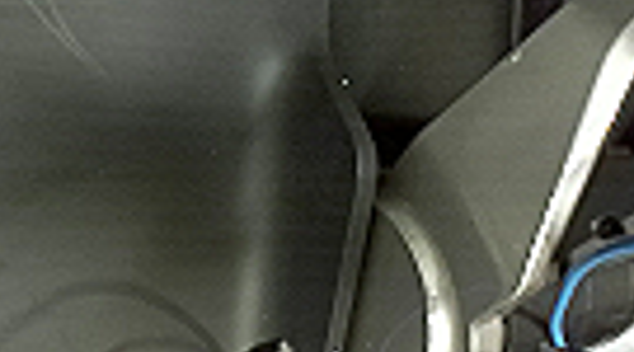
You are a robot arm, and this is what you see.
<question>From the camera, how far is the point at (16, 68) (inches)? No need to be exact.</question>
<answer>6 in</answer>
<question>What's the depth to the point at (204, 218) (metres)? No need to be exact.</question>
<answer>0.19 m</answer>
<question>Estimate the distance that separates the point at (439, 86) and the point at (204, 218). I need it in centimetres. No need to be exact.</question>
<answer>18 cm</answer>
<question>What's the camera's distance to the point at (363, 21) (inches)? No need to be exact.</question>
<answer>10 in</answer>
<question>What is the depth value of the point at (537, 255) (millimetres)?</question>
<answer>141 mm</answer>
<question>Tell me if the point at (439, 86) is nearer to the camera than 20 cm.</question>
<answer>No</answer>
